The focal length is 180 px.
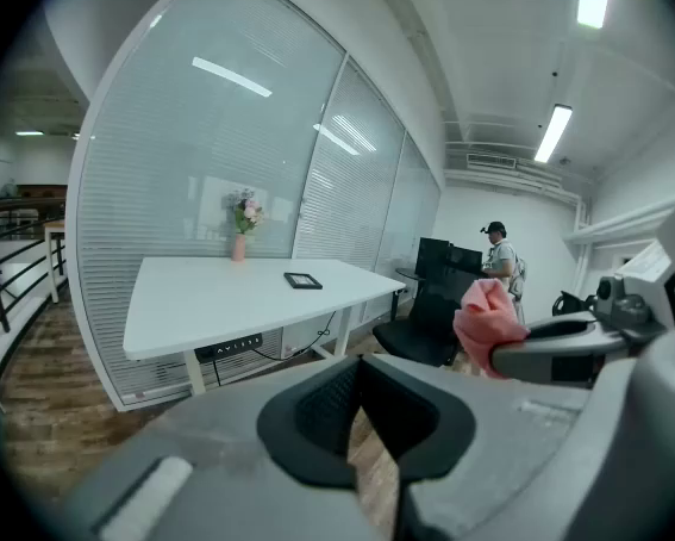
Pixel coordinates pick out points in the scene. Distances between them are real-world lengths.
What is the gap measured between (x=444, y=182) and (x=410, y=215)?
2.035m

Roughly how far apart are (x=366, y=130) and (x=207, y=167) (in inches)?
48.54

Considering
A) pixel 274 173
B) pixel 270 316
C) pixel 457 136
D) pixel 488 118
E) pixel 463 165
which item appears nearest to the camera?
pixel 270 316

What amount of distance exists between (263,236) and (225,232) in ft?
0.684

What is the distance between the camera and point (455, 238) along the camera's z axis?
332.3 centimetres

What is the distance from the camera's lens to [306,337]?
1.408 meters

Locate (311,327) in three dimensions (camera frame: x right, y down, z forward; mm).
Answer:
(-211, 453, 1412)

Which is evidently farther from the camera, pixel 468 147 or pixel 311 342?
pixel 468 147

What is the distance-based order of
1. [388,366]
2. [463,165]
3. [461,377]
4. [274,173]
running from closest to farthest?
1. [461,377]
2. [388,366]
3. [274,173]
4. [463,165]

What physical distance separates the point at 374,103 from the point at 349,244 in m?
1.311

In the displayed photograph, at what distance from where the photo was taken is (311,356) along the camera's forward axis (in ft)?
4.633

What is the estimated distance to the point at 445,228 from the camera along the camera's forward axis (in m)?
3.432

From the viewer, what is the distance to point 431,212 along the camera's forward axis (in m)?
3.124

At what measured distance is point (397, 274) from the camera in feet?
8.306

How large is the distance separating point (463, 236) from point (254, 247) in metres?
3.894

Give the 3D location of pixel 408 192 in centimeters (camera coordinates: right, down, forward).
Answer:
(93.5, -103.0, 213.1)

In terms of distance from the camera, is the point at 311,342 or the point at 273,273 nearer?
the point at 273,273

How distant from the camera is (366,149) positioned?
1307 millimetres

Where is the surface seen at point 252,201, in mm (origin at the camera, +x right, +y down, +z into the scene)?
(-362, -286, 700)

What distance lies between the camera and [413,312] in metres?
1.454

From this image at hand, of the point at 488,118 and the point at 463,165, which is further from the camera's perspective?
the point at 463,165

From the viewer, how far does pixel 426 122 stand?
1.957 m

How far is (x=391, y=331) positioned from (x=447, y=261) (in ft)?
2.460
